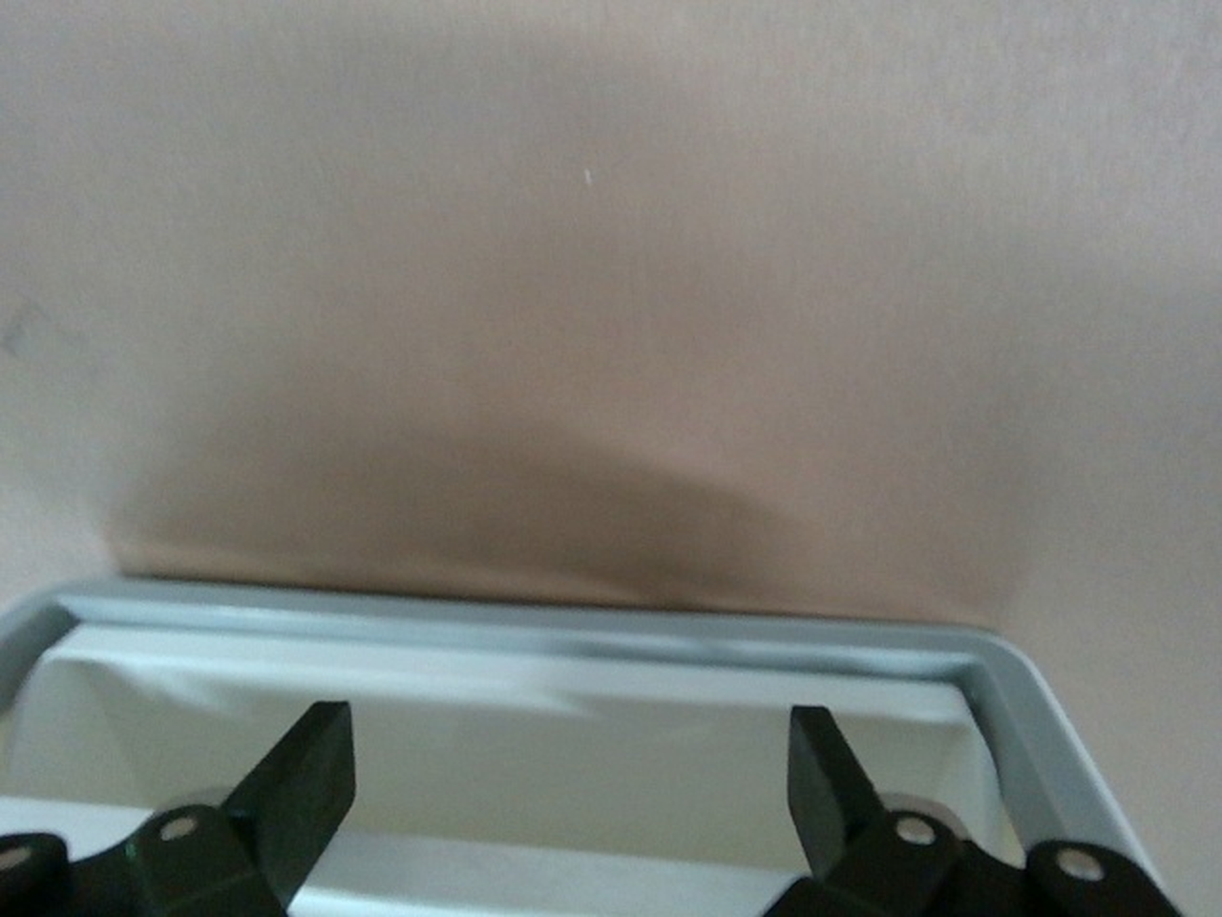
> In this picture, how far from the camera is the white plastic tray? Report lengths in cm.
20 centimeters
